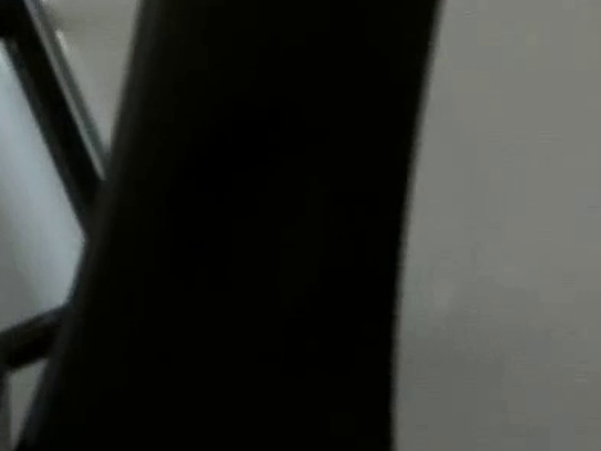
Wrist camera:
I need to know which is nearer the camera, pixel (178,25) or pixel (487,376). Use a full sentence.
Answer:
From the camera's viewpoint, the closer of pixel (178,25) and pixel (487,376) is pixel (178,25).
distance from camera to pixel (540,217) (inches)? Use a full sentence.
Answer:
The camera sees pixel (540,217) at a depth of 8.6 inches.
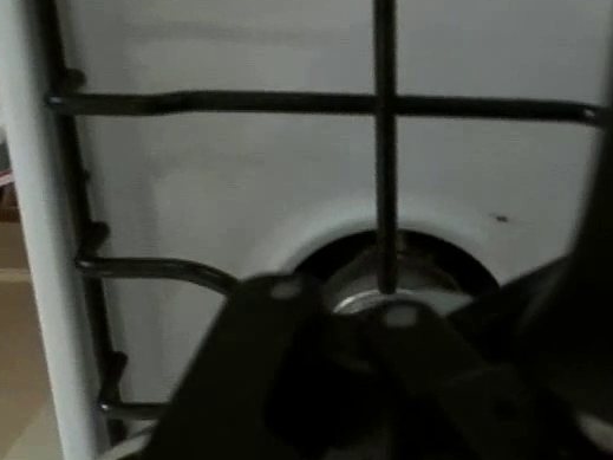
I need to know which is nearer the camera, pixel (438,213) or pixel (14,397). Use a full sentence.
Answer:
From the camera's viewpoint, the closer of pixel (438,213) and pixel (14,397) is pixel (438,213).
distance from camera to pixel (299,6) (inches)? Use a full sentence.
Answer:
The camera sees pixel (299,6) at a depth of 12.2 inches.
